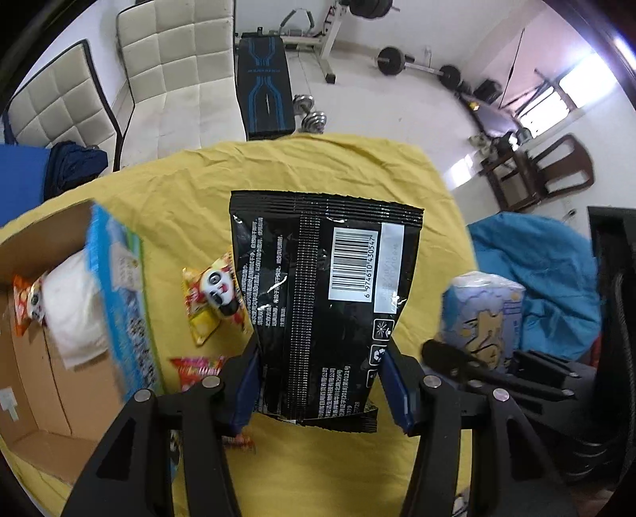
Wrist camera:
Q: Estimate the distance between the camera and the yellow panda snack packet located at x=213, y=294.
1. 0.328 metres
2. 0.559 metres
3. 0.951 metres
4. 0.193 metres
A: 4.
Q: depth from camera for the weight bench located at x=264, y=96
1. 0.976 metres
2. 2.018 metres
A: 1.
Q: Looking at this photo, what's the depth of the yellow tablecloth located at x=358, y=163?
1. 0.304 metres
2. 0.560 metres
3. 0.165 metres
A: 1.
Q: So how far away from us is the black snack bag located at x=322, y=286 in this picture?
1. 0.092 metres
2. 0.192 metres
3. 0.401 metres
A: 1.
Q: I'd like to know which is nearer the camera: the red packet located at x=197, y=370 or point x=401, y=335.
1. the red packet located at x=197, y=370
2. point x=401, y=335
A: 1.
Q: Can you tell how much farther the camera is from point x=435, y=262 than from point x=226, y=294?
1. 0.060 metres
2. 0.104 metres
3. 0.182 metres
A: 2.
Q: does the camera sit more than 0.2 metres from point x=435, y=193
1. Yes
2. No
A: 1.
